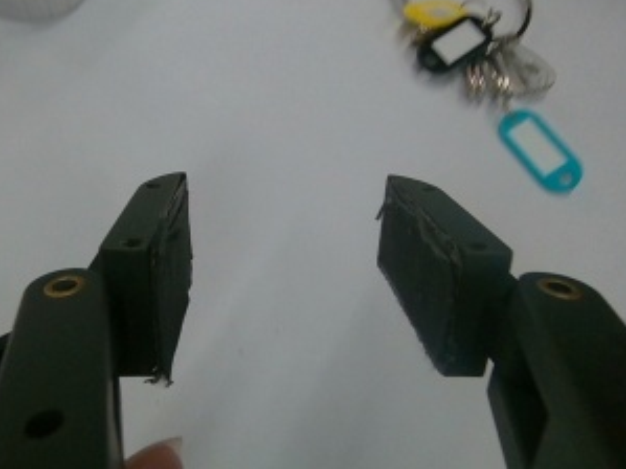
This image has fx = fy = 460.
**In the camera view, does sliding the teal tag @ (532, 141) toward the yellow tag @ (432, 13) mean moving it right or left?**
Left

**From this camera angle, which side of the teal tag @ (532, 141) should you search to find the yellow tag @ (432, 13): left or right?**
Left

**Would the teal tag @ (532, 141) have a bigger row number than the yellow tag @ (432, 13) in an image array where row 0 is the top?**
Yes

